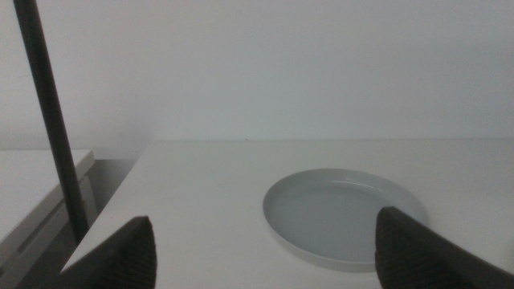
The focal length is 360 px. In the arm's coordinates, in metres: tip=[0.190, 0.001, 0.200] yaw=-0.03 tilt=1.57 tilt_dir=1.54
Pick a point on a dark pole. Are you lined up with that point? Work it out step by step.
Dark pole: at (49, 120)
Going straight down, the gripper lands: below the image
Offset right in the image ≈ -0.225 m
Offset up in the image ≈ 0.276 m
Image right, in the arm's axes = (cos(yaw), sin(yaw)) = (cos(-0.03), sin(-0.03)) = (1.000, -0.030)
Image up, in the arm's axes = (-sin(yaw), cos(yaw)) = (0.030, 1.000)
Move = offset right × image right + offset up × image up = -0.225 × (1.000, -0.030) + 0.276 × (0.030, 1.000) = (-0.217, 0.283) m
Target = tip + move = (0.190, 0.001) + (-0.217, 0.283) = (-0.027, 0.284) m
Distance to move = √((-0.217)² + 0.283²) = 0.357 m
Lined up (within 0.02 m)? 0.357 ≥ 0.02, so no
